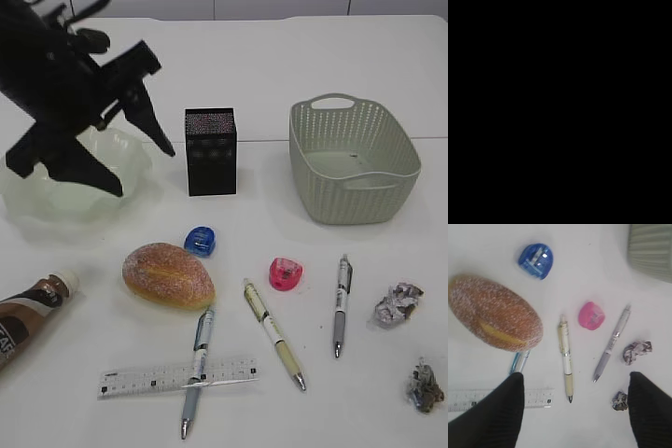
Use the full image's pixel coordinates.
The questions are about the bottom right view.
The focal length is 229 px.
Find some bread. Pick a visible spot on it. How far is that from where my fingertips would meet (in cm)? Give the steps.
Where the fingertips would meet: at (577, 389), depth ~ 12.0 cm
Bread: at (494, 313), depth ~ 22.2 cm
Ahead = object depth - fingertip depth = 22.2 - 12.0 = 10.2 cm
Right of the fingertips ~ -7.8 cm
Down from the fingertips ~ -4.6 cm
Total distance = sqrt(ahead**2 + right**2 + down**2) = sqrt(10.2**2 + (-7.8)**2 + (-4.6)**2) = 13.6 cm
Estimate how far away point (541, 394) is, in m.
0.342
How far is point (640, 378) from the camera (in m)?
0.108
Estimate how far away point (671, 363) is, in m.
0.514
